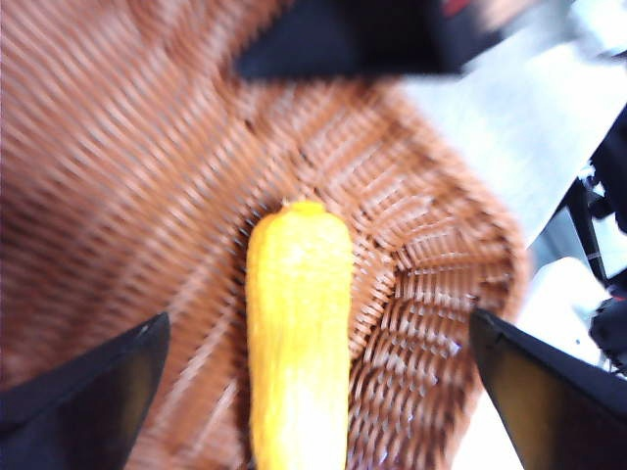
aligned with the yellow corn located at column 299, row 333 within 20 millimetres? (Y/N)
N
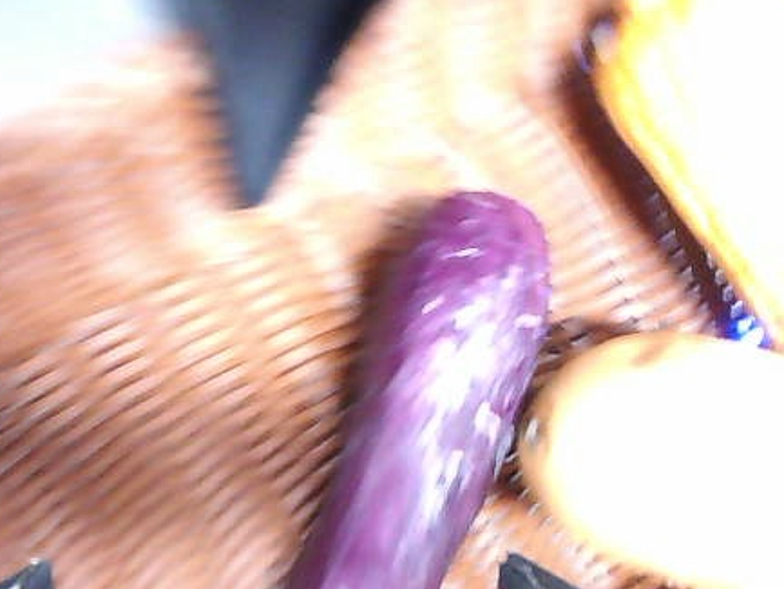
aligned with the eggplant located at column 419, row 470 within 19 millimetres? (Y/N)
N
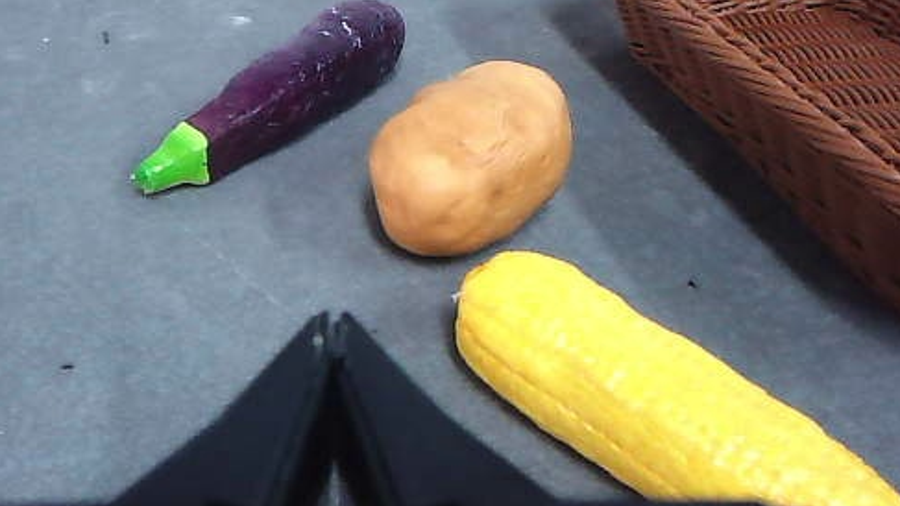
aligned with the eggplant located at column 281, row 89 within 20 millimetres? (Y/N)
N
